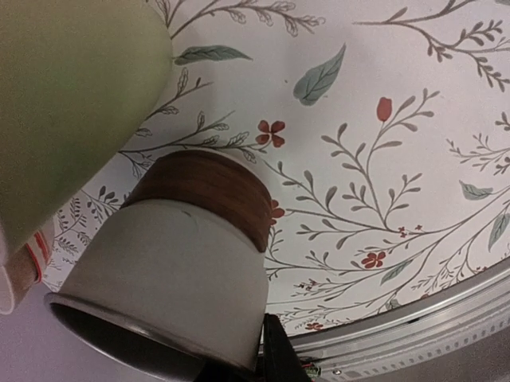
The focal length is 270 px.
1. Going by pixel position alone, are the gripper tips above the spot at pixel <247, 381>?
yes
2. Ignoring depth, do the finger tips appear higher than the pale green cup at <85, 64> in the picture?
no
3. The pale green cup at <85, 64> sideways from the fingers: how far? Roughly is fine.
left 0.04 m
